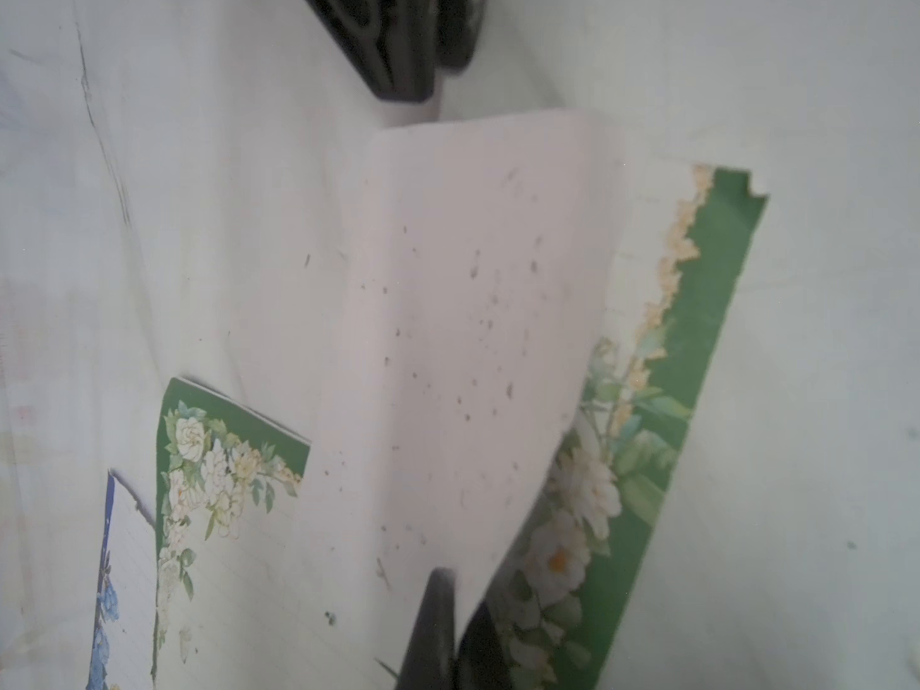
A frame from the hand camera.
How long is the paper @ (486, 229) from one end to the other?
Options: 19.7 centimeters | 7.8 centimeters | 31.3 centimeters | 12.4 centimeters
12.4 centimeters
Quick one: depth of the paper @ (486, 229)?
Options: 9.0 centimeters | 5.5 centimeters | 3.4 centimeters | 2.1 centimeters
9.0 centimeters
